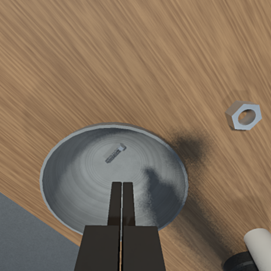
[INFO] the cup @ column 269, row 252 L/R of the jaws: right
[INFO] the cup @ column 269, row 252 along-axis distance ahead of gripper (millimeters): 71
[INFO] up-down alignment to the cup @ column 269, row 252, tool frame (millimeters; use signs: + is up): -183
